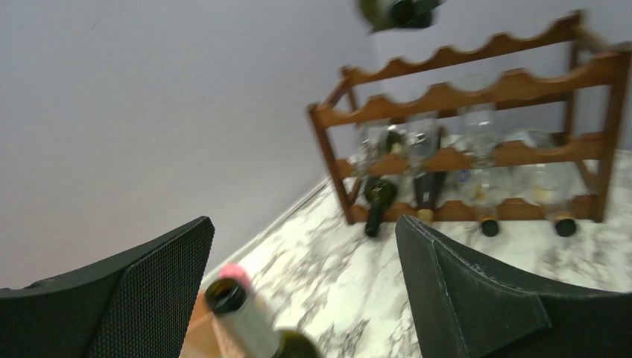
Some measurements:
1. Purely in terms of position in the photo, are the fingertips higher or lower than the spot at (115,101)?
lower
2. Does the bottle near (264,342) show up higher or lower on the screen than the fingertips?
lower
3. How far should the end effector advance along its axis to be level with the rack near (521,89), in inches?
about 11 inches
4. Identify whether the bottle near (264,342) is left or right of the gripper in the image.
left
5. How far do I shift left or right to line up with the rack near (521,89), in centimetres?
right 28 centimetres
